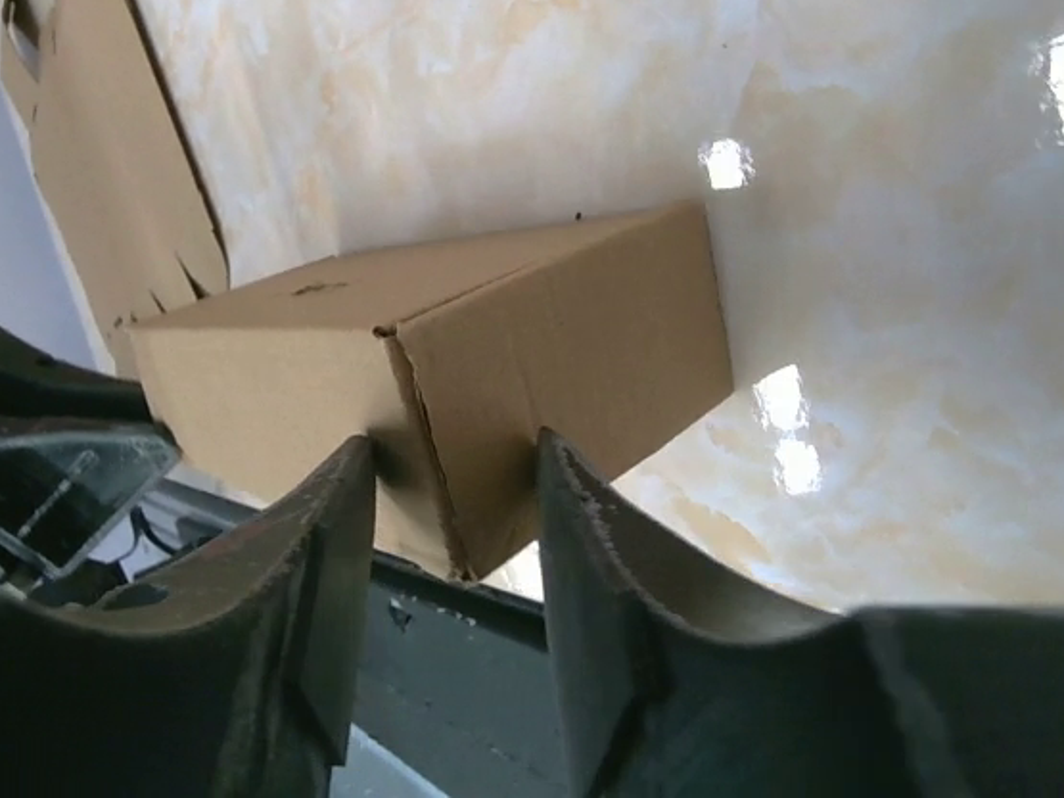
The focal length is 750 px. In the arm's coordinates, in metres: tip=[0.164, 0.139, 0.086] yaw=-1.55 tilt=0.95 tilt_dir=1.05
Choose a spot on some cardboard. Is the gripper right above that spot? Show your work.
Cardboard: at (443, 348)
Going straight down, the gripper lands at: (456, 445)
Offset right in the image ≈ 0.002 m
Offset up in the image ≈ 0.023 m
Image right, in the arm's axes = (cos(yaw), sin(yaw)) = (cos(-1.55), sin(-1.55)) = (0.021, -1.000)
Image up, in the arm's axes = (-sin(yaw), cos(yaw)) = (1.000, 0.021)
Move = offset right × image right + offset up × image up = 0.002 × (0.021, -1.000) + 0.023 × (1.000, 0.021) = (0.023, -0.002) m
Goal = tip + move = (0.164, 0.139) + (0.023, -0.002) = (0.187, 0.137) m
Length of the move = √(0.023² + (-0.002)²) = 0.023 m
Lined up (within 0.02 m)? 0.023 ≥ 0.02, so no
